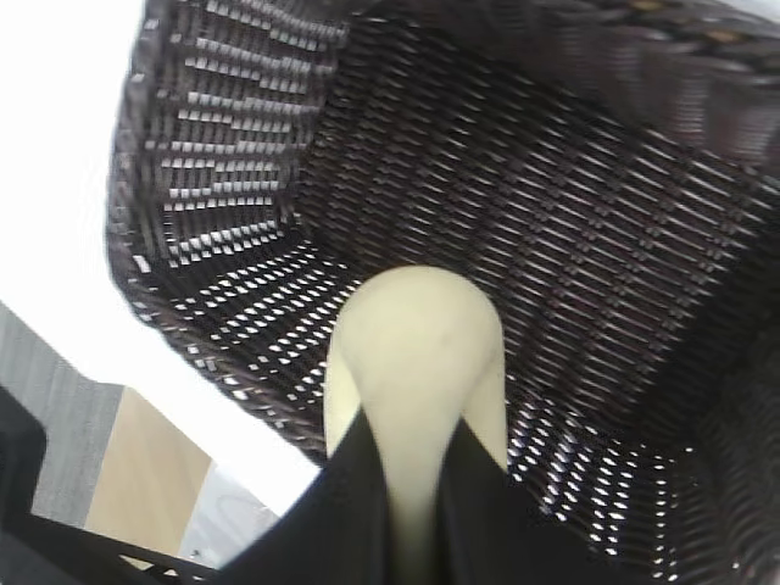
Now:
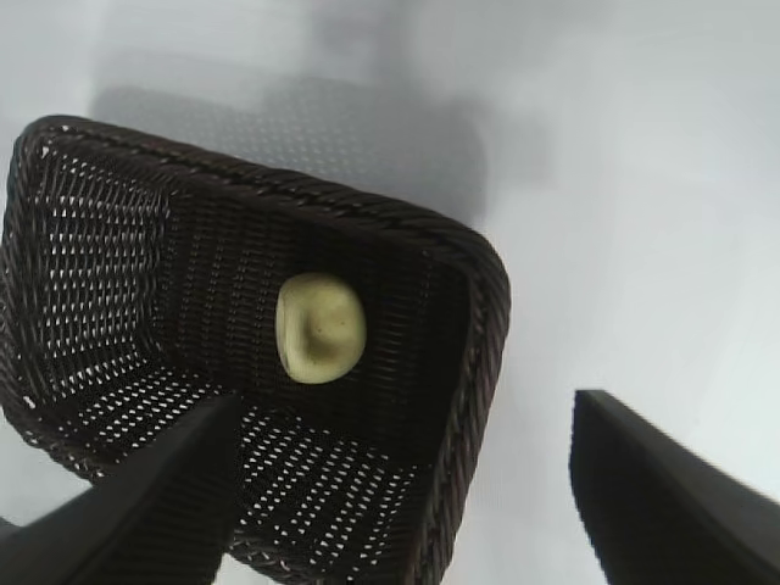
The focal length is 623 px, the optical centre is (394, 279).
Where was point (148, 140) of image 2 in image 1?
out of view
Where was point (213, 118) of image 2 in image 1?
out of view
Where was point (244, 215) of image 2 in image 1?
[455, 62]
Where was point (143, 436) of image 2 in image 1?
[284, 338]
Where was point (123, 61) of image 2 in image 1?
out of view
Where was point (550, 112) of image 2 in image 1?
out of view
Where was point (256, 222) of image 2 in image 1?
[472, 76]
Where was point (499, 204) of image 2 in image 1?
out of view
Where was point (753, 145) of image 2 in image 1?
out of view
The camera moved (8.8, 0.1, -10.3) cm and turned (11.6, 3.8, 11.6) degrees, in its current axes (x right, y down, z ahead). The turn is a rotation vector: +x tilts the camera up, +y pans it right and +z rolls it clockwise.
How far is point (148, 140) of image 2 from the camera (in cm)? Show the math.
Same point in image 1: out of view, so can't triangulate
Depth by eye ~ 29.8 cm
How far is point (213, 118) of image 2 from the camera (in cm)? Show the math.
Same point in image 1: out of view, so can't triangulate
Depth by eye ~ 40.5 cm
